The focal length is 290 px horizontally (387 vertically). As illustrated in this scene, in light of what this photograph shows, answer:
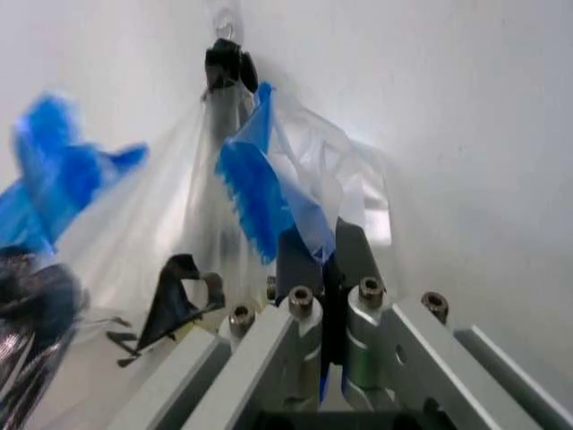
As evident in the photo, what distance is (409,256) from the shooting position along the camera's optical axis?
0.356 m

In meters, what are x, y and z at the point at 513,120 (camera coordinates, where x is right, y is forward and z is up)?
(0.237, 0.295, 0.075)

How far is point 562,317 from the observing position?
0.326 meters

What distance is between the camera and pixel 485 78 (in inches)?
11.55

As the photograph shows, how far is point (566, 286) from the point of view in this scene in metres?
0.318

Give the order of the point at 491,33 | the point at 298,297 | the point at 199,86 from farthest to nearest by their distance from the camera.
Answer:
1. the point at 199,86
2. the point at 491,33
3. the point at 298,297

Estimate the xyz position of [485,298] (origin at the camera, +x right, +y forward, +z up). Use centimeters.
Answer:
(24.1, 34.3, -7.2)

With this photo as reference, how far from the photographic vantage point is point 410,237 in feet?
1.151

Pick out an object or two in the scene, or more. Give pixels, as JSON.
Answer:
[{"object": "blue strip", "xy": [260, 202]}]

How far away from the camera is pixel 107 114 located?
1.394ft

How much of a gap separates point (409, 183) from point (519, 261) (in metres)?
0.138

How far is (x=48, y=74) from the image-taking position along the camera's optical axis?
0.437 meters

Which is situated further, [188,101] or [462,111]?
[188,101]

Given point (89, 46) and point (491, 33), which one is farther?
point (89, 46)

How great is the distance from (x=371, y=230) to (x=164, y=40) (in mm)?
314

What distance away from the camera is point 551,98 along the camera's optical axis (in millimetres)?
283

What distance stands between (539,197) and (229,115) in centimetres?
33.7

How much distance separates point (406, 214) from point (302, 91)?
0.541ft
